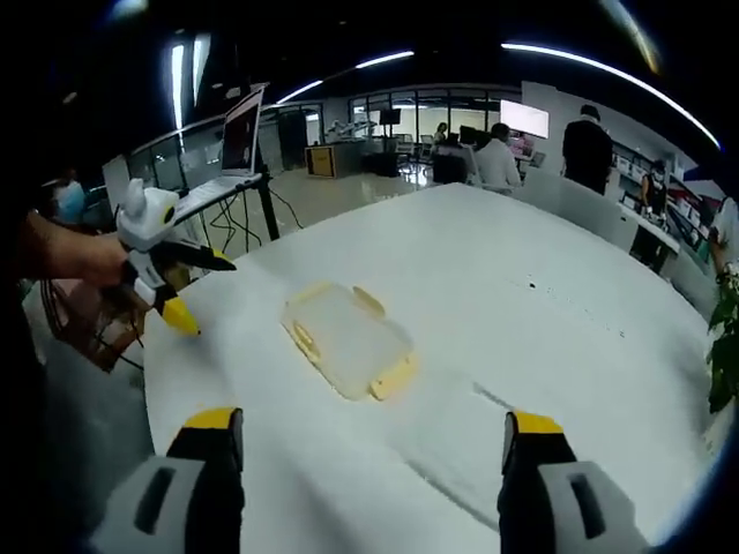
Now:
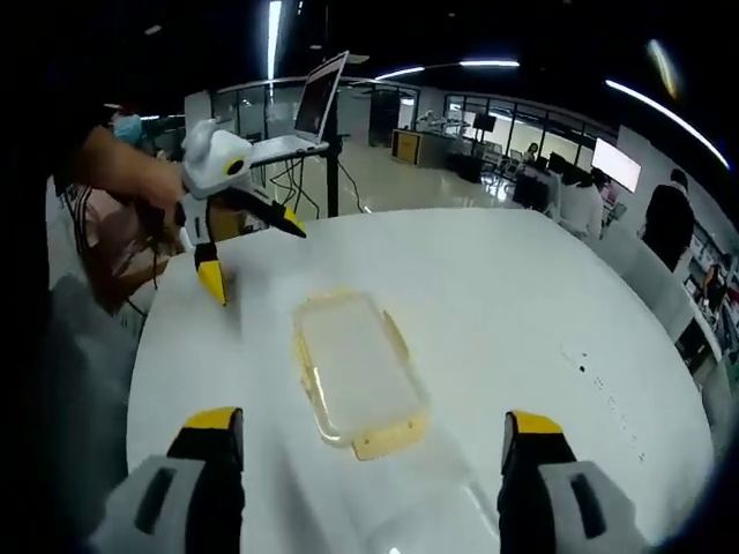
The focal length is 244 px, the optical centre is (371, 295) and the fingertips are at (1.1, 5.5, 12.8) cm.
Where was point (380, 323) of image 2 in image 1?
[353, 298]
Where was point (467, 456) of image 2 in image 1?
[461, 369]
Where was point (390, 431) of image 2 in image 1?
[394, 369]
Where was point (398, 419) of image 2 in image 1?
[396, 360]
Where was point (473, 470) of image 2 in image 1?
[470, 374]
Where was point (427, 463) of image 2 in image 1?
[433, 384]
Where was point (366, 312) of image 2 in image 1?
[339, 293]
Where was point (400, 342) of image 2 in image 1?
[374, 305]
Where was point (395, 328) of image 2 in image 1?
[367, 295]
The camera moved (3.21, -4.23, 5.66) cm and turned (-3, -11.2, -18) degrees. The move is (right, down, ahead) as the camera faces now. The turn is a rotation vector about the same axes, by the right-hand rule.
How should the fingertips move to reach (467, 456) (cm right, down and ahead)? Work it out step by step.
Same point in image 1: (461, 369)
Lens distortion: too large to triangulate
Depth ~ 17.7 cm
Right of the camera ~ 8.8 cm
Down from the camera ~ 14.9 cm
Offset = (right, down, depth) - fingertips = (8.8, 14.9, 17.7) - (1.1, 5.5, 12.8) = (7.7, 9.4, 4.9) cm
Is that point where the fingertips would close? no
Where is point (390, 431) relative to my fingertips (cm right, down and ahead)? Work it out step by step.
Same point in image 1: (394, 369)
Lens distortion: too large to triangulate
Depth ~ 19.0 cm
Right of the camera ~ 1.7 cm
Down from the camera ~ 11.9 cm
Offset = (right, down, depth) - fingertips = (1.7, 11.9, 19.0) - (1.1, 5.5, 12.8) = (0.6, 6.4, 6.2) cm
Is that point where the fingertips would close? no
